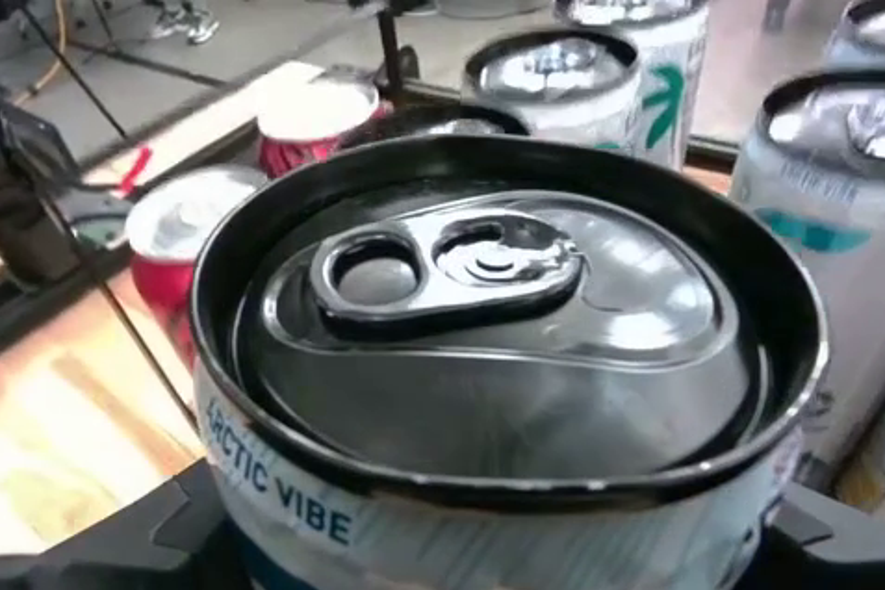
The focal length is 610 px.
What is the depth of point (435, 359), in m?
0.065
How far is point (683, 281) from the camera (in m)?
0.073
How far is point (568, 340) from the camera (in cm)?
6.6
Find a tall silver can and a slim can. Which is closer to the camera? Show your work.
Tall silver can: at (509, 379), depth ≈ 6.3 cm
Slim can: at (175, 219), depth ≈ 21.7 cm
Comparison: 6.3 < 21.7
Closer: tall silver can
